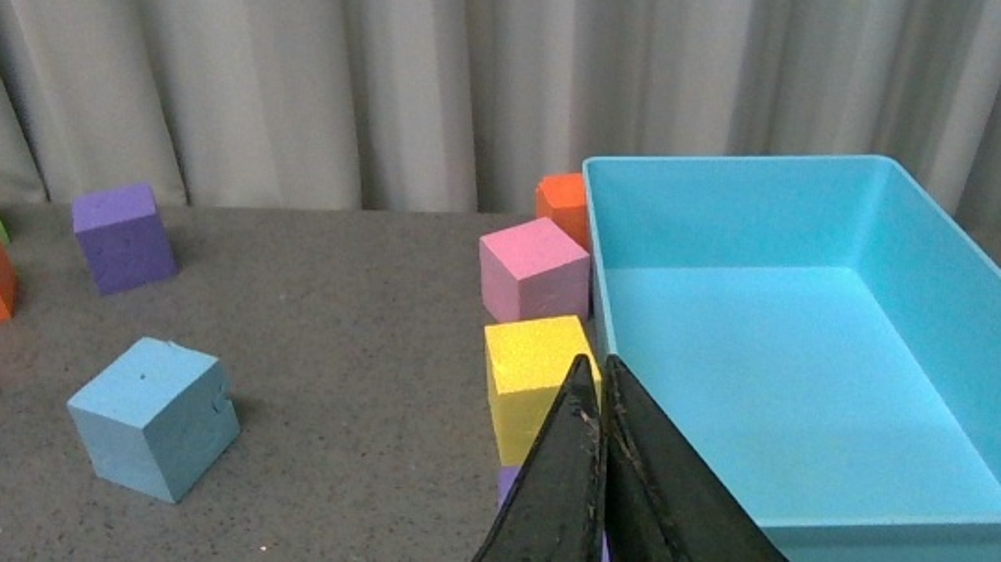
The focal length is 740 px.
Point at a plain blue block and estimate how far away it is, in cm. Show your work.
Pixel: (153, 417)
Edge pixels: (96, 472), (220, 367)
Size in the image = √((220 − 96)² + (472 − 367)²) = 162 px
Actual size ≈ 9.5 cm
Distance from the camera = focal length × actual size / size in the image = 740 × 9.5 / 162 = 43.4 cm
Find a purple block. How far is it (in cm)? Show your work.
Pixel: (120, 233)
Edge pixels: (106, 191), (137, 284)
Size in the image = √((137 − 106)² + (284 − 191)²) = 98 px
Actual size ≈ 8.2 cm
Distance from the camera = focal length × actual size / size in the image = 740 × 8.2 / 98 = 61.9 cm
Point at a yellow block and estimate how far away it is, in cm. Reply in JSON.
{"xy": [529, 352], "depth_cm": 43.5}
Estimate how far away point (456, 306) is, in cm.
57.8
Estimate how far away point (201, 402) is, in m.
0.426
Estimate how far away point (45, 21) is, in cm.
61.1
